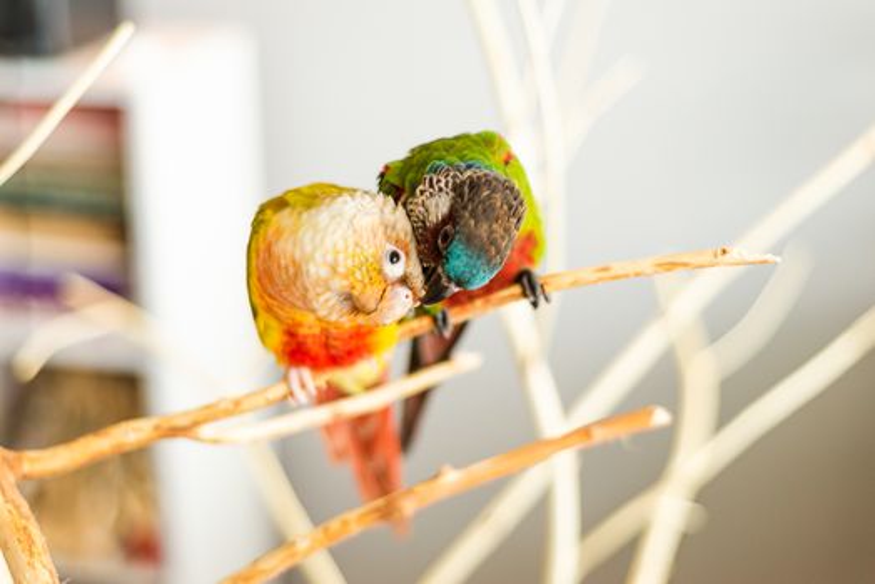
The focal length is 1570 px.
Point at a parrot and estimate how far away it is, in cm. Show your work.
Position in the image: (465, 236)
Edge pixels: (404, 449), (478, 132)
Apparent size = √((478 − 404)² + (449 − 132)²) = 326 px
True size ≈ 18.0 cm
Depth = focal length × true size / apparent size = 1570 × 18.0 / 326 = 86.7 cm
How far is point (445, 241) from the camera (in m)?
0.835
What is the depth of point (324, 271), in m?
0.806
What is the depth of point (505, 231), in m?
0.853
